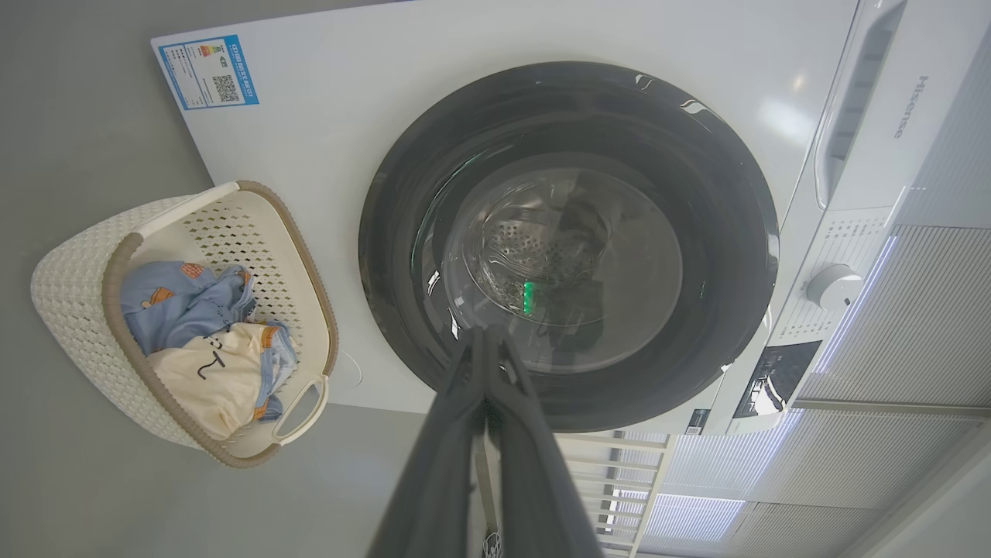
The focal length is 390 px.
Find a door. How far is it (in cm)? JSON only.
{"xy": [720, 233], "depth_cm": 39.0}
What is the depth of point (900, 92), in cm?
32.2
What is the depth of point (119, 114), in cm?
36.8
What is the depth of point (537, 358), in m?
0.535
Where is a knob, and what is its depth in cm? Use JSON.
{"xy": [832, 284], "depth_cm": 41.6}
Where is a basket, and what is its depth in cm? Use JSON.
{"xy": [77, 271], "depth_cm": 28.8}
